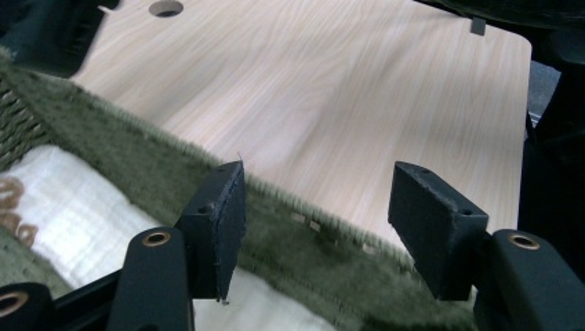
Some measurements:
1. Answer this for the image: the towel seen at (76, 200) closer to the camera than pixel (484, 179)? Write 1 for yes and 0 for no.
1
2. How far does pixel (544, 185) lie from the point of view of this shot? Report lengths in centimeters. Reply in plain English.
Pixel (544, 185) appears at a camera distance of 40.6 centimeters.
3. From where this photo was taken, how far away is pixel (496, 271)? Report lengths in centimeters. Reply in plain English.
Relative to the camera, pixel (496, 271) sits at a depth of 6.4 centimeters.
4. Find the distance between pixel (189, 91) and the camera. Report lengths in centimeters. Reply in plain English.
From the viewpoint of this photo, pixel (189, 91) is 35.5 centimeters away.
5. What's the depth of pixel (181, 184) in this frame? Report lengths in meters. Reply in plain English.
Pixel (181, 184) sits 0.197 meters from the camera.
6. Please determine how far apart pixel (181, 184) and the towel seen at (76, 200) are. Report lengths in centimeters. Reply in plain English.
A string stretched from pixel (181, 184) to the towel seen at (76, 200) would measure 12.2 centimeters.
